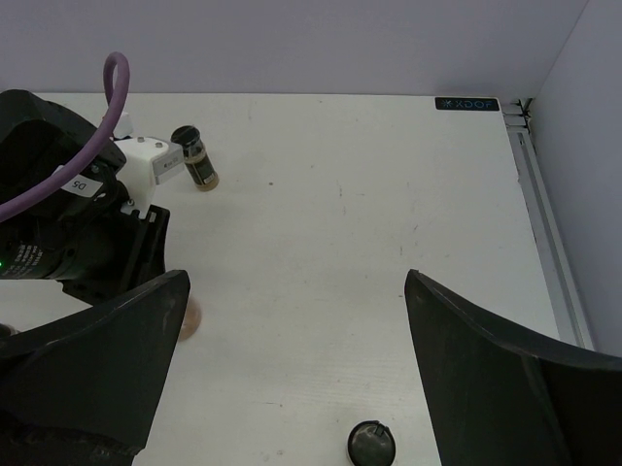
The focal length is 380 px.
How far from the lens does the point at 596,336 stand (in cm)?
48.0

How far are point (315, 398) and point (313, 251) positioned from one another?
0.195 m

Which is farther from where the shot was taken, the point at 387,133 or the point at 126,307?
the point at 387,133

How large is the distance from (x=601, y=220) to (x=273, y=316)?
0.448 meters

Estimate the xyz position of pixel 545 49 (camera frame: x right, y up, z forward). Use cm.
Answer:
(37.6, 30.3, 60.3)

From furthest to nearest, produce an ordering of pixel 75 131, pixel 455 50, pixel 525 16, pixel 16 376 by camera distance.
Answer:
pixel 455 50
pixel 525 16
pixel 75 131
pixel 16 376

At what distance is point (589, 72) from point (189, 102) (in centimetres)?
65.3

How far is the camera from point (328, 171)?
2.019 feet

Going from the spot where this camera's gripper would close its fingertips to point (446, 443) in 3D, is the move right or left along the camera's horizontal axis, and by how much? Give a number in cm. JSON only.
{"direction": "right", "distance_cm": 4.5}

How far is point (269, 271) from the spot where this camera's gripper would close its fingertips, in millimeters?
384

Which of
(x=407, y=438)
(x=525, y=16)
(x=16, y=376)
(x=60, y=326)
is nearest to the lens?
(x=16, y=376)

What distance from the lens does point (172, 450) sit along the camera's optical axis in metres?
0.421

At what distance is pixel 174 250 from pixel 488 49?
0.588 meters

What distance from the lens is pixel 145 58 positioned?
677 mm

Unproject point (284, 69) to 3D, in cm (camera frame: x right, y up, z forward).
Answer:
(-4.8, 30.2, 67.4)

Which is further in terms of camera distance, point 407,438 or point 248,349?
point 248,349

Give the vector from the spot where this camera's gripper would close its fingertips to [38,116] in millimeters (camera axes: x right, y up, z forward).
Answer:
(-141, 83, 53)

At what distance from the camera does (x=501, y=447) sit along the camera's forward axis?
0.078 metres

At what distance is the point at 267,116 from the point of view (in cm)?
68.8

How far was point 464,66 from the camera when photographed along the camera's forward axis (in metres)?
0.639

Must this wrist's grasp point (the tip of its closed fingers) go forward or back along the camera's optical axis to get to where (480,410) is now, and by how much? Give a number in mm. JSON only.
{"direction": "back", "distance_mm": 64}

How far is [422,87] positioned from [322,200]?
0.298 metres

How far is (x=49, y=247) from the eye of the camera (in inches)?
9.76

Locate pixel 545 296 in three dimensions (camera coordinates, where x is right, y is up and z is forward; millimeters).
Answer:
(304, -75, 489)

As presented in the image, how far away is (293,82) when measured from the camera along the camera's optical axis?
0.694 meters

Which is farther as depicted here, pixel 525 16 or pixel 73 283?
pixel 525 16
